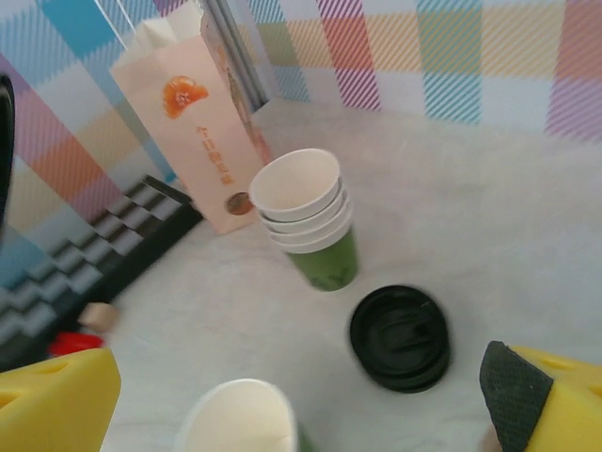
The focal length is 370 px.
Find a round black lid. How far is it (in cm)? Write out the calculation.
Pixel: (398, 330)
Endpoints: (392, 286), (407, 392)
Apparent span = sqrt((407 - 392)^2 + (392 - 286)^2) = 107 px
Actual span: about 9.3 cm
Depth = focal length * actual span / apparent span = 370 * 9.3 / 107 = 32.2 cm
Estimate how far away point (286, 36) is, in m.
0.695
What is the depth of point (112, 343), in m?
0.495
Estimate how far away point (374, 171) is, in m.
0.560
